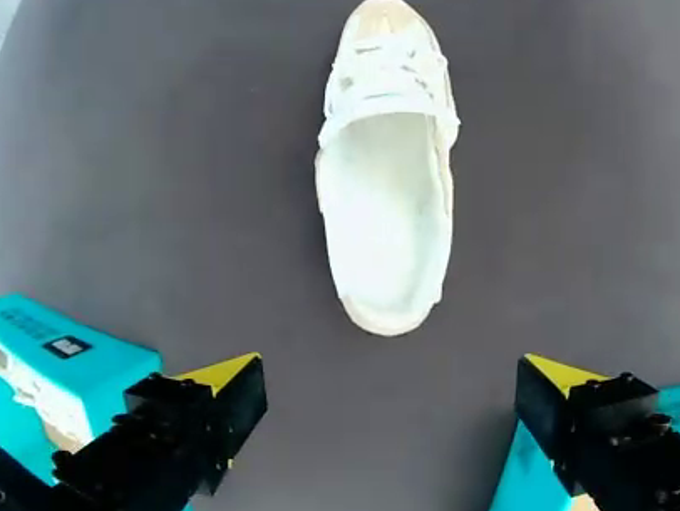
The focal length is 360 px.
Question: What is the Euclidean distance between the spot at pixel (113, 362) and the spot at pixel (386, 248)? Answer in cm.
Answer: about 32.3cm

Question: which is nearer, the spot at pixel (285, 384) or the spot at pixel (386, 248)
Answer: the spot at pixel (386, 248)

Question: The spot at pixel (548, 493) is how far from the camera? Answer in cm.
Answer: about 21.4cm

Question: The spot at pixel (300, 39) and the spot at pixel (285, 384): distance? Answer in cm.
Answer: about 35.7cm

